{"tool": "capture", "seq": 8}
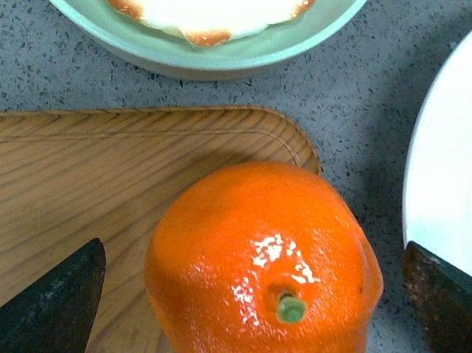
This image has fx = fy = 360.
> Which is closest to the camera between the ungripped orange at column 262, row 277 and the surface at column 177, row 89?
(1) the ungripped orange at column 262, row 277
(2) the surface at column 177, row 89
1
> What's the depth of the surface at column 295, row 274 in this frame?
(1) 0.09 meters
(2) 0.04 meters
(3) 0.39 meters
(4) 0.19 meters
1
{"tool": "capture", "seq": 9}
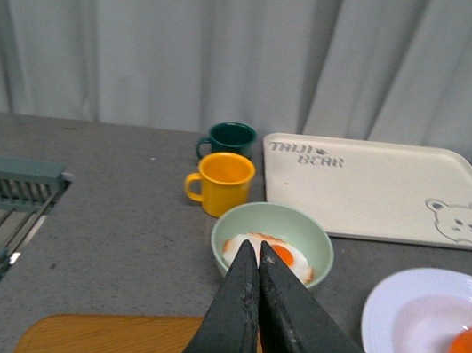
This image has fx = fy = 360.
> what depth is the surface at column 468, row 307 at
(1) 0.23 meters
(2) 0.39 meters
2
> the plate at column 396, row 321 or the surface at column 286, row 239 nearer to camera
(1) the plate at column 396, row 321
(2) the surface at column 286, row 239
1
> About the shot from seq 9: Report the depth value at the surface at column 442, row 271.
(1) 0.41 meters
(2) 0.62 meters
1
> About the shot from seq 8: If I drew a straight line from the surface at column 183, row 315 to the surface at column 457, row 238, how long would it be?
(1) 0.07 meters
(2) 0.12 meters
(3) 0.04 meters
2
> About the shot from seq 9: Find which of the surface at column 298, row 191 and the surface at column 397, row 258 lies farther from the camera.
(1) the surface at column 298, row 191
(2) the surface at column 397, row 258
1
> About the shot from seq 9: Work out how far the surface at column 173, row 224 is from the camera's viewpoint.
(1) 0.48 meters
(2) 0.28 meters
1
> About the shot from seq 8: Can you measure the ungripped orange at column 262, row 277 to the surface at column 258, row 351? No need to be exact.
0.02 meters
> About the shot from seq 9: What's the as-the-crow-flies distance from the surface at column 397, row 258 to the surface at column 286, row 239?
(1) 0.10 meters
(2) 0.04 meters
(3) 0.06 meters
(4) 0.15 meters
4
